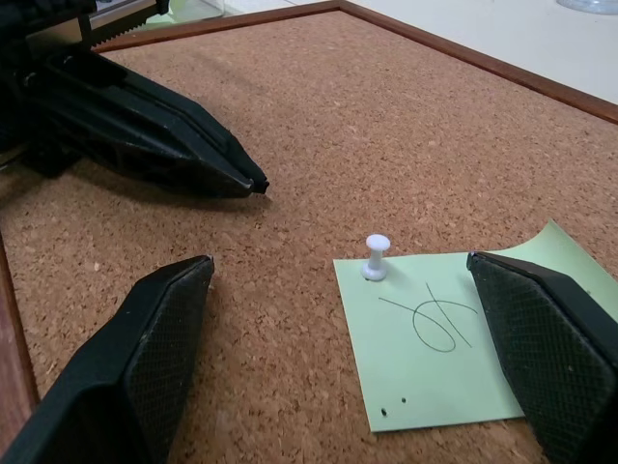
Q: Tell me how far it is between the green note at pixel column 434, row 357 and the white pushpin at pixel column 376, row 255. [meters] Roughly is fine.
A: Straight line: 0.03 m.
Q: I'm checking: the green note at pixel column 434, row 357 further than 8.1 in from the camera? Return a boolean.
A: False
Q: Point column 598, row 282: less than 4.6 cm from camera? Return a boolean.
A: False
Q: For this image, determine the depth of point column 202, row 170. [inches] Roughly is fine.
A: The depth is 5 in.
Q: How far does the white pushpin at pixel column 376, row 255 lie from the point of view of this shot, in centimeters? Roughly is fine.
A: Roughly 11 cm.
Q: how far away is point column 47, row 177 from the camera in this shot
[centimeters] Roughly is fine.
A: Maybe 14 cm.
